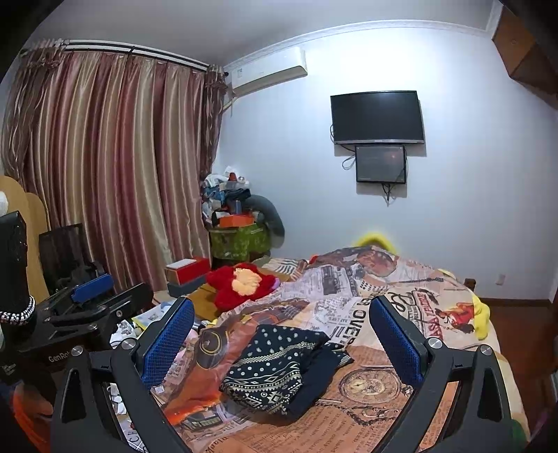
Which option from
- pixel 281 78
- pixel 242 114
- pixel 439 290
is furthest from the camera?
pixel 242 114

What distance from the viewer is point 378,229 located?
159.9cm

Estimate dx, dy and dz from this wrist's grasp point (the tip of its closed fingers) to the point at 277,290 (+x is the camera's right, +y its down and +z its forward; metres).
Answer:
(-0.017, 0.183, 0.697)

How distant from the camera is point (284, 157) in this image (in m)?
1.90

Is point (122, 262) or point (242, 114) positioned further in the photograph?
point (242, 114)

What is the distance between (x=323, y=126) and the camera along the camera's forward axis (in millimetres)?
1638

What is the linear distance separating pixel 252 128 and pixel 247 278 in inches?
68.08

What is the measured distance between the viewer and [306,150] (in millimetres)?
1772

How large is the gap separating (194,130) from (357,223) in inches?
71.56

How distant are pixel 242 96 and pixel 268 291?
213.0 centimetres

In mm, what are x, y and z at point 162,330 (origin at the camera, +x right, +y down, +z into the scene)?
(-51, 41, 75)

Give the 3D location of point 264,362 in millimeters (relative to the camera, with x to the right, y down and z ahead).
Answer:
(-35, 266, 390)

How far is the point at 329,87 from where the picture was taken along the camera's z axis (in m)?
1.51

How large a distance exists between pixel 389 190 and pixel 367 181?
19.3 centimetres

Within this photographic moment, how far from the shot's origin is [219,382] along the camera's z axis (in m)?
0.40

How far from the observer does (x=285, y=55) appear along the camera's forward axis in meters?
1.48

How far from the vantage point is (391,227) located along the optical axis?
1.54 m

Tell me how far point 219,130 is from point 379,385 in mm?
2547

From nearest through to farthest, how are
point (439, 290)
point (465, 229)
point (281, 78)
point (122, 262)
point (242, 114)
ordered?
point (439, 290) < point (465, 229) < point (122, 262) < point (281, 78) < point (242, 114)

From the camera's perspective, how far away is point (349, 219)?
1.71 meters

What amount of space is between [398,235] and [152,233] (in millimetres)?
1993

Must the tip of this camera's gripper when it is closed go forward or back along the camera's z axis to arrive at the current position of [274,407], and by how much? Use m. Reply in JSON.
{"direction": "forward", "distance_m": 0.140}

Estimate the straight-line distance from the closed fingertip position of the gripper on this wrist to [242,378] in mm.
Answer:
347

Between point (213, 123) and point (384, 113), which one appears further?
point (213, 123)

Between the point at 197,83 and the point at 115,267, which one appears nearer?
the point at 115,267

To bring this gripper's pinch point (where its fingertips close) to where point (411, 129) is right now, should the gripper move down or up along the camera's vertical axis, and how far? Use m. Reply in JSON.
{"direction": "up", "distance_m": 0.811}

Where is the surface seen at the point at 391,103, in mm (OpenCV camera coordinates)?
(836, -1001, 1249)
